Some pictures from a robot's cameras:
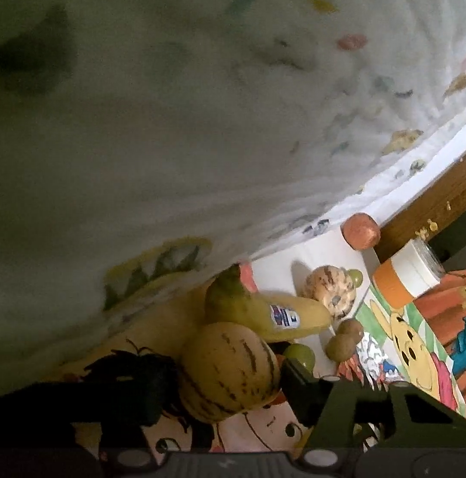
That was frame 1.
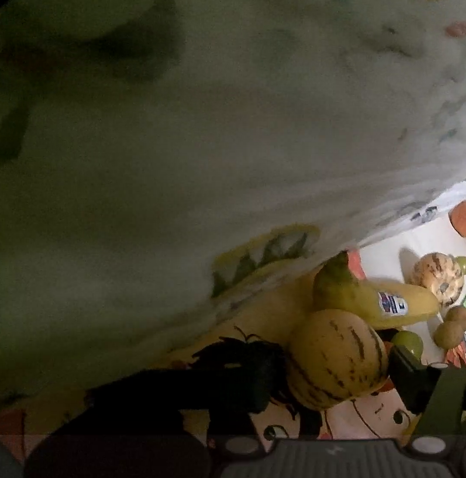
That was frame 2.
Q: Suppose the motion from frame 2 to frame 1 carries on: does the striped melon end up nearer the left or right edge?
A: left
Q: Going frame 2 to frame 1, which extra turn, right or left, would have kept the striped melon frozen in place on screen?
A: left
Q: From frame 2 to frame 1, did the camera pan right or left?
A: right
